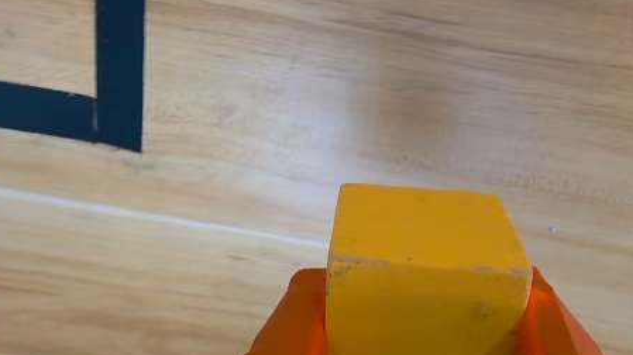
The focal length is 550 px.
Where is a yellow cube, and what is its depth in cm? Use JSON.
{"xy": [429, 268], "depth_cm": 11.1}
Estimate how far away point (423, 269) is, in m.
0.11
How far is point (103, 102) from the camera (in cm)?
23.2
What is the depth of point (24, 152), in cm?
24.0
